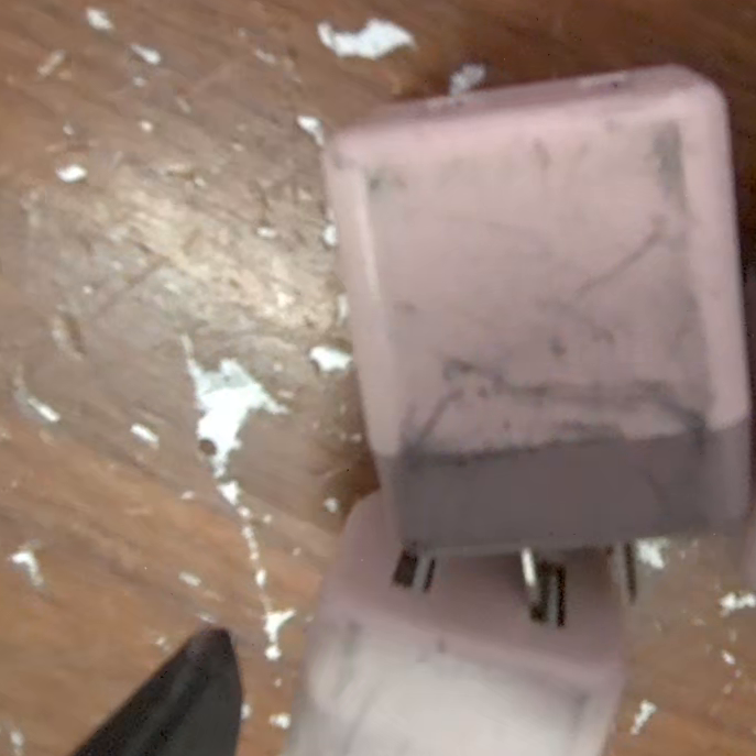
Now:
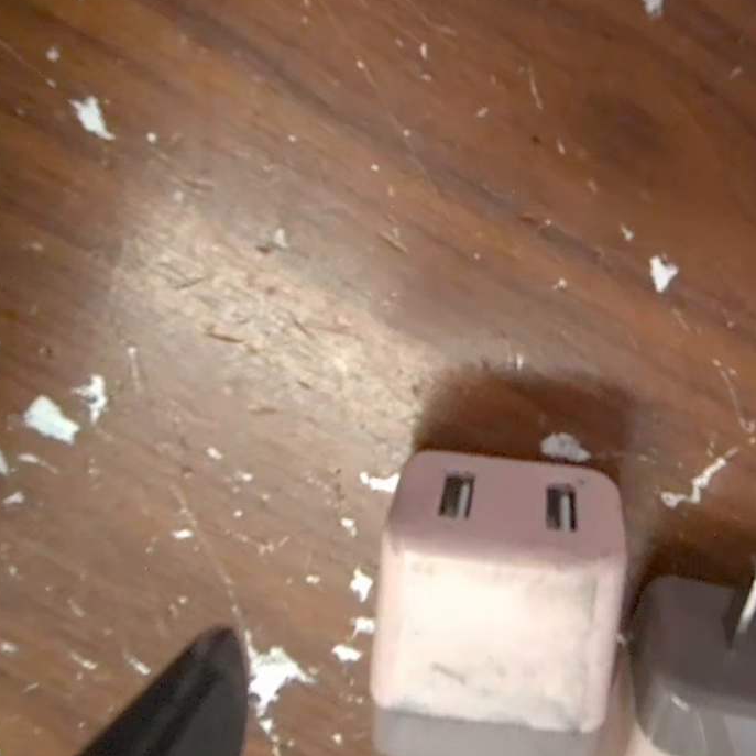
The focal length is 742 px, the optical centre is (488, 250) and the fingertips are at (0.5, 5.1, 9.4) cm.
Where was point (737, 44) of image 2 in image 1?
out of view
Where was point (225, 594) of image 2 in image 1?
[145, 275]
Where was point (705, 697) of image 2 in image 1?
out of view
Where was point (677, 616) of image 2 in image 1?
out of view
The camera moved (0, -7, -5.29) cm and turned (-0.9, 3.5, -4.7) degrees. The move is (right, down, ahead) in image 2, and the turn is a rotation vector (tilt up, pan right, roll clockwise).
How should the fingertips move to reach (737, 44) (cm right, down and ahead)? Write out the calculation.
Match in image 1: out of view, so can't triangulate
Estimated depth ≈ 11.8 cm
Right of the camera ≈ 4.0 cm
Down from the camera ≈ -3.1 cm
From the fingertips = (right, down, depth) − fingertips = (4.0, -3.1, 11.8) − (0.5, 5.1, 9.4) = (3.5, -8.2, 2.4) cm
Between the fingers? no
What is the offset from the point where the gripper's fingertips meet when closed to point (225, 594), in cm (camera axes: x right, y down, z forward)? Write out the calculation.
Match in image 1: (145, 275)
Lens distortion: small
With the camera's turn undone = (145, 275) rotated by (0.9, -3.5, 4.7) degrees = (88, 233)
Disparity in y = 233 − 594 = -361 px
Pixels from centre = 233 − 250 = -17 px
Depth = (focal length × move down − pixels from centre × move ahead) ÷ disparity = (742 × (-7) − (-17) × (-5.29)) ÷ (-361) = (-5194 − 89.93) ÷ (-361) = -5283.93 ÷ (-361) = 14.6 cm
Right of the camera ≈ -5.2 cm
Down from the camera ≈ 6.3 cm
From the fingertips = (right, down, depth) − fingertips = (-5.2, 6.3, 14.6) − (0.5, 5.1, 9.4) = (-5.7, 1.2, 5.2) cm
Between the fingers? no
